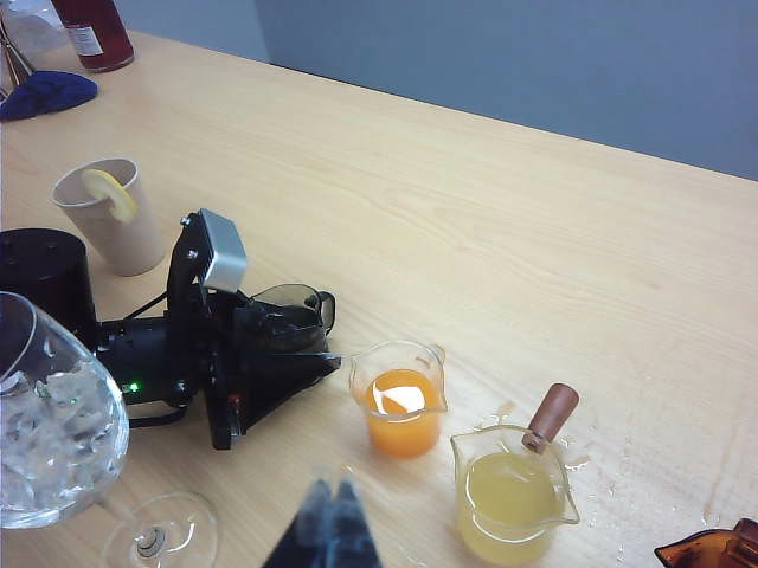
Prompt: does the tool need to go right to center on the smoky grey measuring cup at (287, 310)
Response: No

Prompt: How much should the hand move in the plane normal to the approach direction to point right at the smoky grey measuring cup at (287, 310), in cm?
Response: The alignment correction needed for the smoky grey measuring cup at (287, 310) in the gripper frame is 7.2 cm to the left and 15.0 cm down.

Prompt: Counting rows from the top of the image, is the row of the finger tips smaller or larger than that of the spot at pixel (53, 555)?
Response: The row number is smaller for the finger tips.

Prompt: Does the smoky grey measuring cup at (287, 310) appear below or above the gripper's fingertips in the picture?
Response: In the picture, the smoky grey measuring cup at (287, 310) is above the gripper's fingertips.

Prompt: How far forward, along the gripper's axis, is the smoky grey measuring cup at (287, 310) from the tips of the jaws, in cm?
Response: The smoky grey measuring cup at (287, 310) is 27.3 cm ahead.

